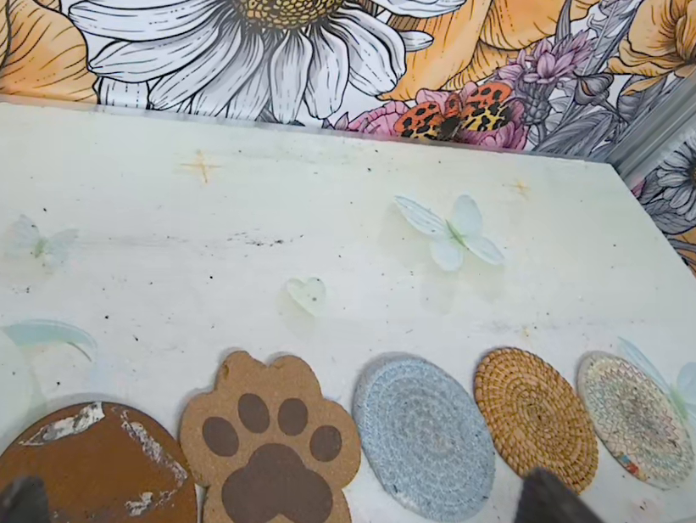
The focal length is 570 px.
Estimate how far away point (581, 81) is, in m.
0.674
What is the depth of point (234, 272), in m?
0.433
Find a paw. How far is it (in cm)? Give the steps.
Pixel: (272, 468)
Opposite edges: (189, 465), (360, 459)
Apparent size = √((360 - 189)² + (465 - 459)²) = 171 px
Real size ≈ 10.9 cm
Depth = focal length × real size / apparent size = 570 × 10.9 / 171 = 36.3 cm
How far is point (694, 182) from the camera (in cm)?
74.6
